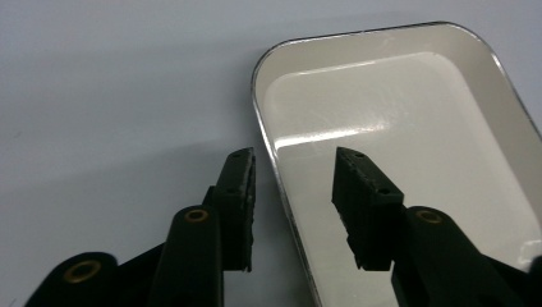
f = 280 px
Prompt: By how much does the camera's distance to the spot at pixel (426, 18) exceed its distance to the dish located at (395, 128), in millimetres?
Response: 32 millimeters

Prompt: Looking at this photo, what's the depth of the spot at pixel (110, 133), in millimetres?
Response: 128 millimeters

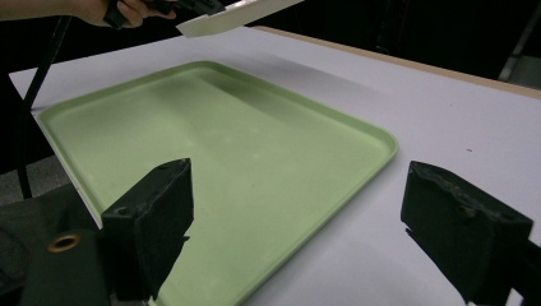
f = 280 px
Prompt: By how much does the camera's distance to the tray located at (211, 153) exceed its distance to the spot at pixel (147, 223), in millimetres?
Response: 229 millimeters

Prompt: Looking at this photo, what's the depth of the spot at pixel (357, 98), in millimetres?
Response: 391 millimeters

